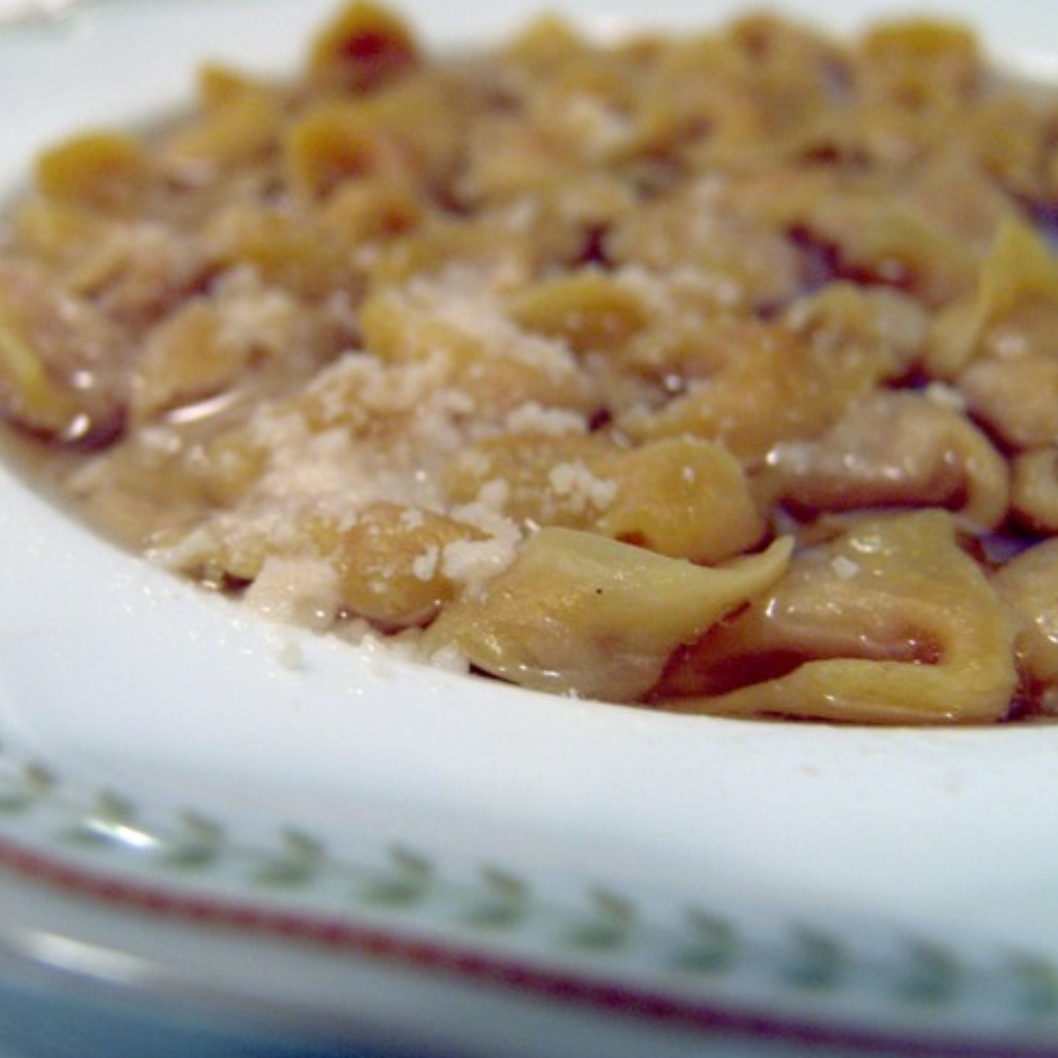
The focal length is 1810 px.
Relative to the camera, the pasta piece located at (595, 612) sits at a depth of 14.0 centimeters.
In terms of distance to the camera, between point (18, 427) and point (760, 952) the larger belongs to point (18, 427).
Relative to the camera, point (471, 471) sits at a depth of 15.5 centimeters.
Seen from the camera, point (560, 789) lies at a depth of 11.9 centimeters.
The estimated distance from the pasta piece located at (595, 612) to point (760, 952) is 4.1 centimeters.
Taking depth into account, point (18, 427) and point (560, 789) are 7.8 centimeters apart.
